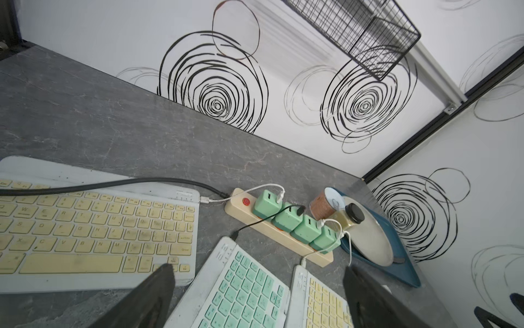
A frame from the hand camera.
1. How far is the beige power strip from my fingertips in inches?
9.9
